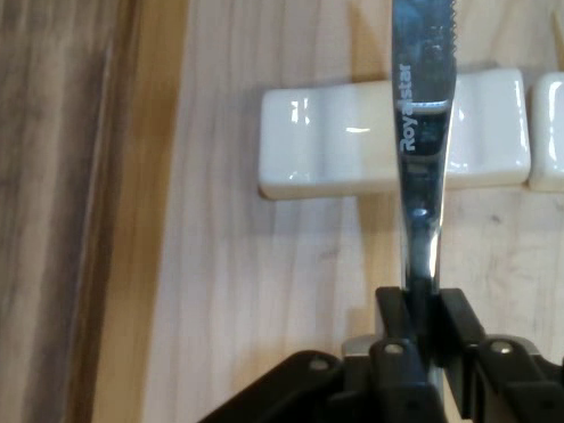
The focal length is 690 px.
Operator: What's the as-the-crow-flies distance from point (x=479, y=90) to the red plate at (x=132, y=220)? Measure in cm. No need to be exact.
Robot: Not visible
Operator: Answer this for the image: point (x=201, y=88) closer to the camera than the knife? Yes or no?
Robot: No
